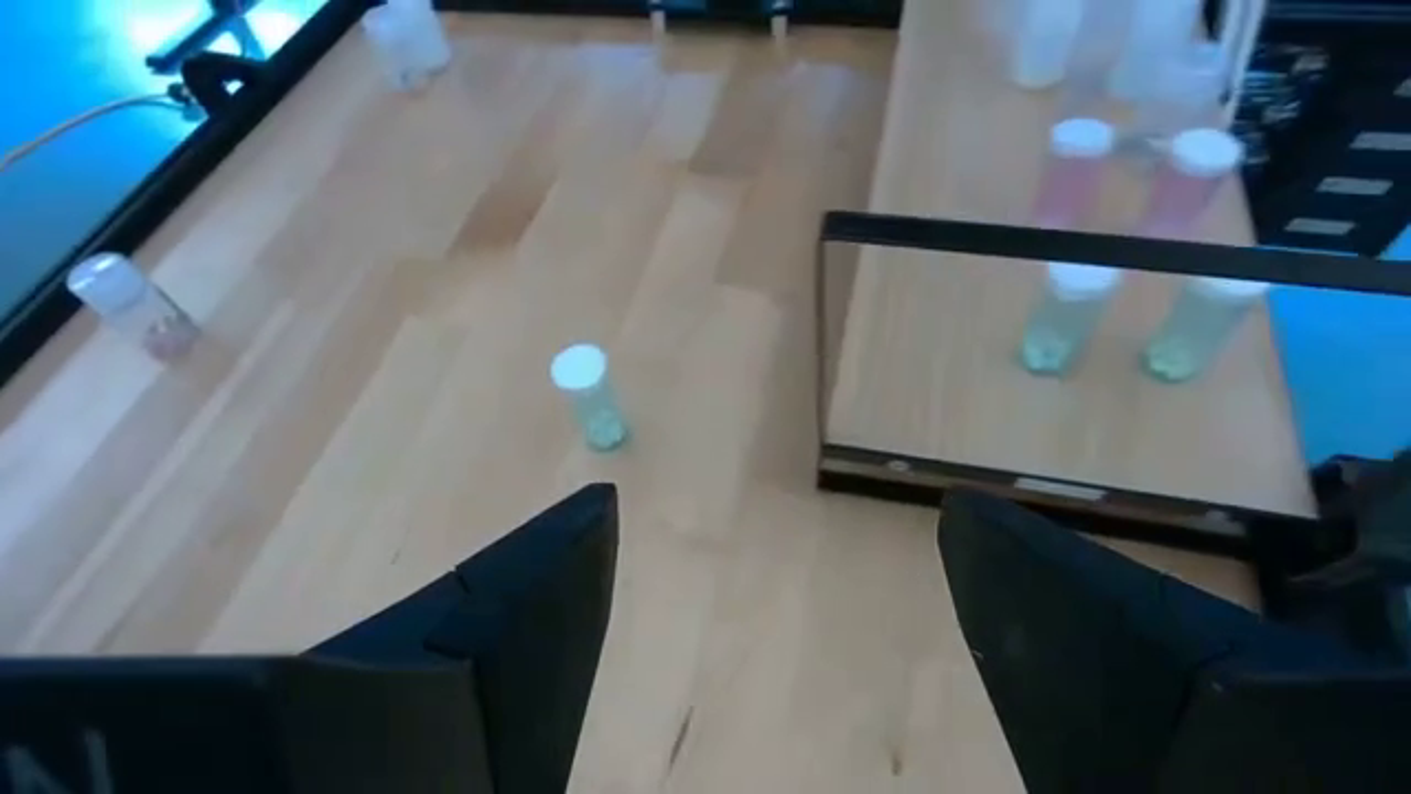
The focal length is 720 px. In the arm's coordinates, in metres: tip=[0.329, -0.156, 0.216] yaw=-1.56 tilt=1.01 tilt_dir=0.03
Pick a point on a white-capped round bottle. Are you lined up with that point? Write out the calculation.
White-capped round bottle: pixel (1213, 305)
Spot straight below the gripper: (759, 791)
Gap right in the picture ≈ 0.189 m
Gap up in the picture ≈ 0.153 m
Picture right, in the arm's axes = (cos(yaw), sin(yaw)) = (cos(-1.56), sin(-1.56)) = (0.011, -1.000)
Picture up, in the arm's axes = (-sin(yaw), cos(yaw)) = (1.000, 0.011)
Move = gap right · picture right + gap up · picture up = 0.189 · (0.011, -1.000) + 0.153 · (1.000, 0.011) = (0.155, -0.187) m
New position = tip + move = (0.329, -0.156) + (0.155, -0.187) = (0.484, -0.343) m
Length of the move = √(0.155² + (-0.187)²) = 0.243 m
Lined up (within 0.02 m)? 0.243 ≥ 0.02, so no
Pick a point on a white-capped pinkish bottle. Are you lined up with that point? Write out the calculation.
White-capped pinkish bottle: pixel (1202, 157)
Spot straight below the gripper: (759, 791)
Gap right in the picture ≈ 0.207 m
Gap up in the picture ≈ 0.229 m
Picture right, in the arm's axes = (cos(yaw), sin(yaw)) = (cos(-1.56), sin(-1.56)) = (0.011, -1.000)
Picture up, in the arm's axes = (-sin(yaw), cos(yaw)) = (1.000, 0.011)
Move = gap right · picture right + gap up · picture up = 0.207 · (0.011, -1.000) + 0.229 · (1.000, 0.011) = (0.231, -0.204) m
New position = tip + move = (0.329, -0.156) + (0.231, -0.204) = (0.560, -0.360) m
Length of the move = √(0.231² + (-0.204)²) = 0.308 m
Lined up (within 0.02 m)? 0.308 ≥ 0.02, so no
